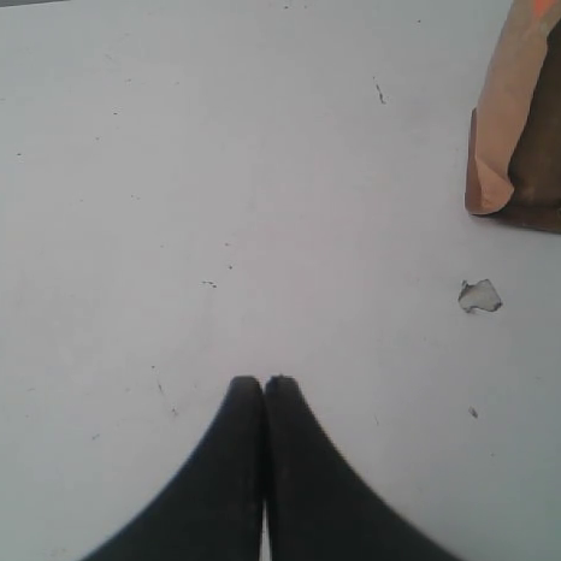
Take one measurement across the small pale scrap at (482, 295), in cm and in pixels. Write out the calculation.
Actual size ≈ 2.0 cm
Opposite edges: (457, 297), (498, 294)
Size in pixels = √((498 − 457)² + (297 − 294)²) = 41 px
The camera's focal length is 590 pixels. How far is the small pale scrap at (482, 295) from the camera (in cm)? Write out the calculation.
Depth = focal length × actual size ÷ size in pixels = 590 × 2.0 ÷ 41 = 28.8 cm
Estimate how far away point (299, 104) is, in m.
0.446
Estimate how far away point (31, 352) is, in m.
0.290
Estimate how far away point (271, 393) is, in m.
0.108
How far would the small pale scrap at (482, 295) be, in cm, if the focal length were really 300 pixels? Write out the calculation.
Depth = focal length × actual size ÷ size in pixels = 300 × 2.0 ÷ 41 = 14.6 cm
